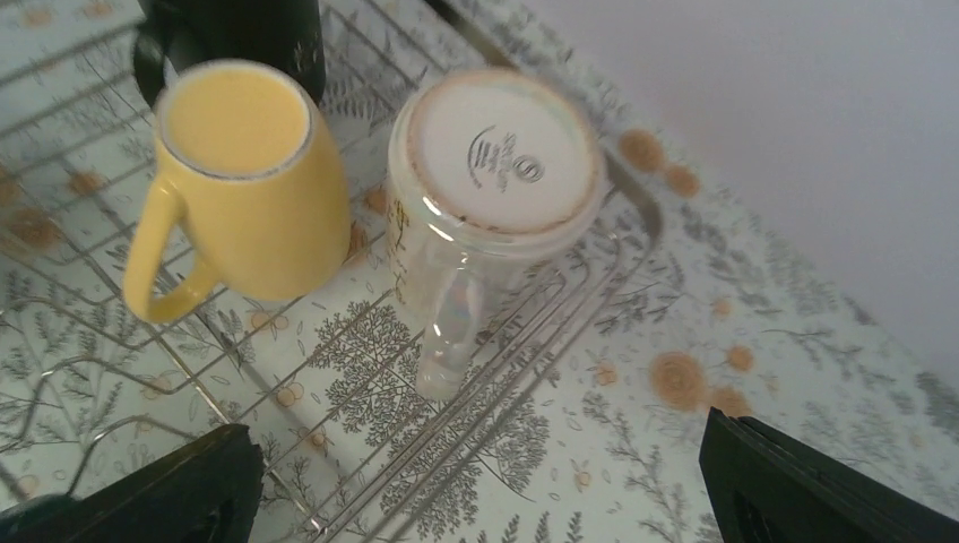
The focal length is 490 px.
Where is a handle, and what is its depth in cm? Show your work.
Position in the image: (450, 330)
Endpoints: (429, 323), (475, 336)
Size in the image = √((475 - 429)² + (336 - 323)²) = 48 px
Actual size ≈ 1.9 cm
Distance from the camera = focal length · actual size / size in the image = 490 · 1.9 / 48 = 19.4 cm
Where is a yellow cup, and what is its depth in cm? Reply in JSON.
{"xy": [248, 187], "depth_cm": 18.1}
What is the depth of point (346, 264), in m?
0.307
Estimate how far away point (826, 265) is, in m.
0.377
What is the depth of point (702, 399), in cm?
32.6
